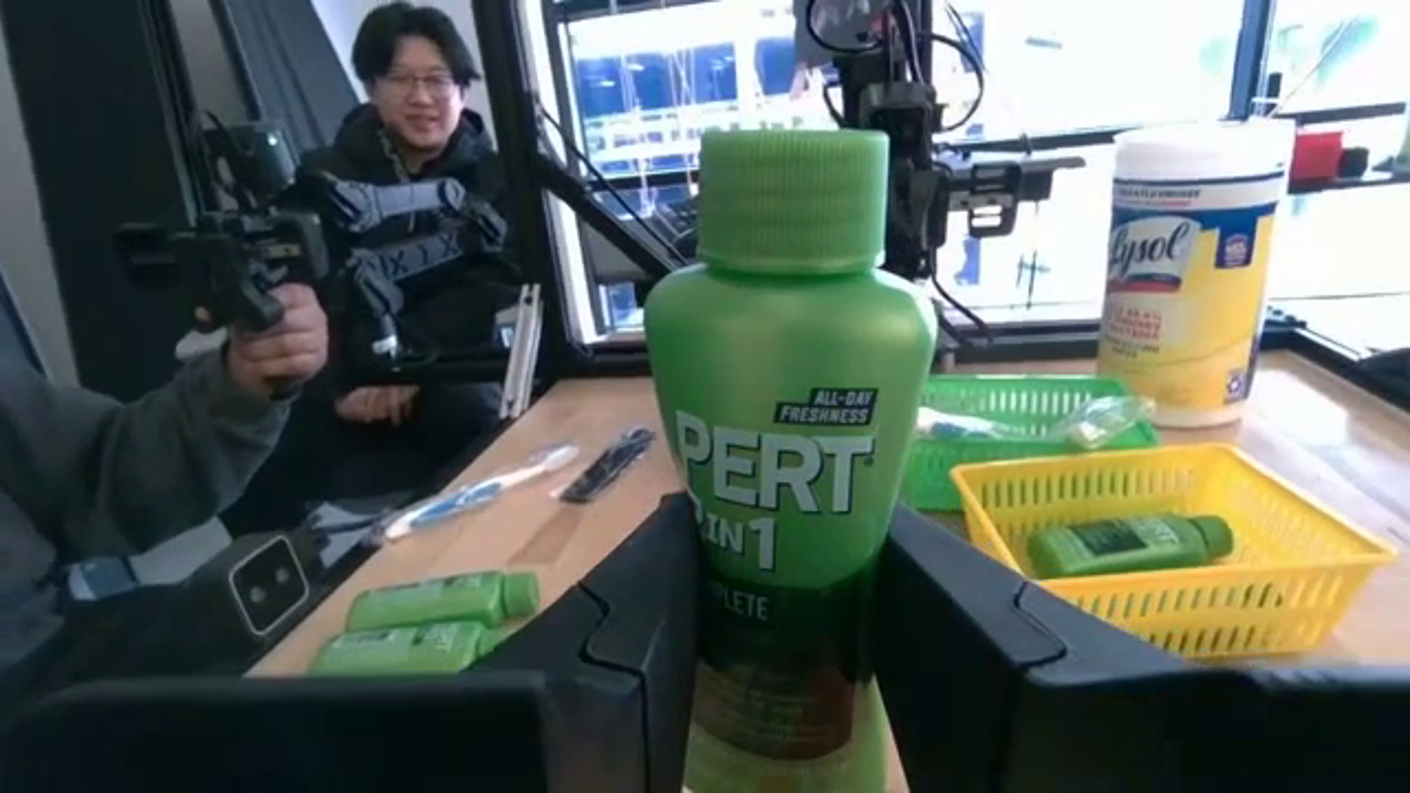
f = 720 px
If the tall white plastic canister is struck on the side facing away from the green Pert bottle at <789, 331>, which way does it get knocked from the camera's view, right or left?
Left

Would pushing the tall white plastic canister away from the green Pert bottle at <789, 331> send it rightward in this image?
Yes

Suppose a cable pulls the green Pert bottle at <789, 331> and the tall white plastic canister toward the lens at the same speed. Does the tall white plastic canister arrive first?
No

